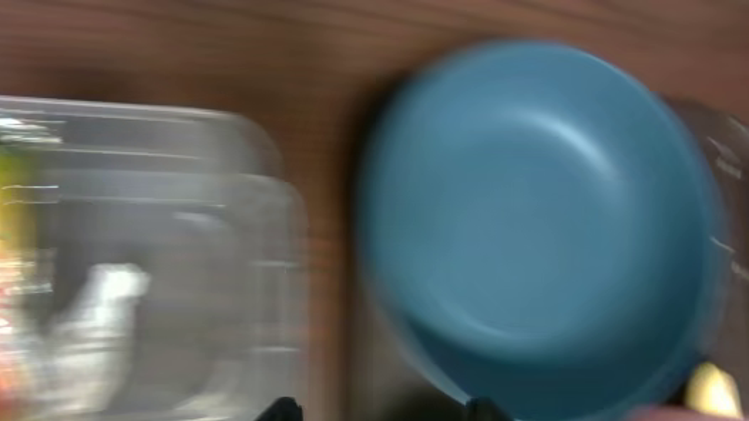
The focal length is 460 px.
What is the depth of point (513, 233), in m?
0.287
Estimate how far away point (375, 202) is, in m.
0.232
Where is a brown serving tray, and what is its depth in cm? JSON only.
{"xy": [397, 406], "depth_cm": 26.1}
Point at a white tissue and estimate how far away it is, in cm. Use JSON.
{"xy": [100, 326], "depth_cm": 20.3}
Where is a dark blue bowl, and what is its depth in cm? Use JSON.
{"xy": [546, 243], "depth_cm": 29.1}
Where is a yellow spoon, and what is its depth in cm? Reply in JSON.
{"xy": [711, 387], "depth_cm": 29.2}
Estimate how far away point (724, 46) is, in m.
0.347
